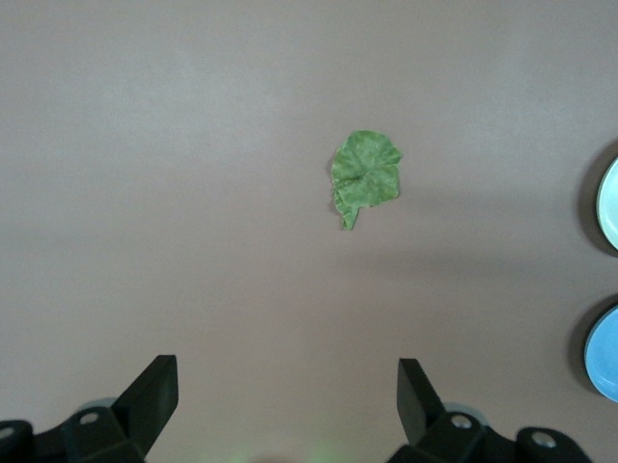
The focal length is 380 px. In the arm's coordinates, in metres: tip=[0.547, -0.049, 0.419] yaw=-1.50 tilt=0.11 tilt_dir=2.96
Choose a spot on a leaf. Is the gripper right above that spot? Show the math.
Leaf: pixel (365, 171)
Where the gripper would land: (312, 223)
Error right in the image ≈ 0.080 m
Error up in the image ≈ 0.079 m
Image right, in the arm's axes = (cos(yaw), sin(yaw)) = (cos(-1.50), sin(-1.50)) = (0.071, -0.997)
Image up, in the arm's axes = (-sin(yaw), cos(yaw)) = (0.997, 0.071)
Move = error right × image right + error up × image up = 0.080 × (0.071, -0.997) + 0.079 × (0.997, 0.071) = (0.084, -0.074) m
New position = tip + move = (0.547, -0.049) + (0.084, -0.074) = (0.631, -0.123) m
Length of the move = √(0.084² + (-0.074)²) = 0.112 m
Lined up (within 0.02 m)? 0.112 ≥ 0.02, so no
